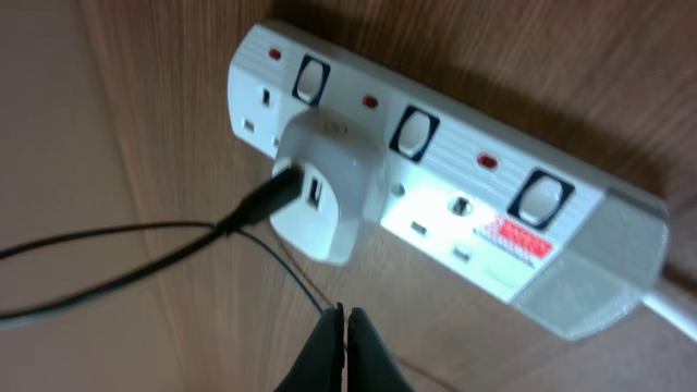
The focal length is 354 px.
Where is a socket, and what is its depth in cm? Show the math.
Position in the image: (437, 186)
Opposite edges: (228, 76), (650, 287)
Span in pixels = √((650 - 228)² + (287 - 76)²) = 472 px
Actual span ≈ 20.5 cm
Distance from the camera = focal length · actual span / span in pixels = 354 · 20.5 / 472 = 15.4 cm
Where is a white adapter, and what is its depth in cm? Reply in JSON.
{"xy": [326, 191], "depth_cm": 13.9}
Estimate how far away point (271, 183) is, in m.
0.135
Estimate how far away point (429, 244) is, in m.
0.168
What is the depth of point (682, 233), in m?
0.130
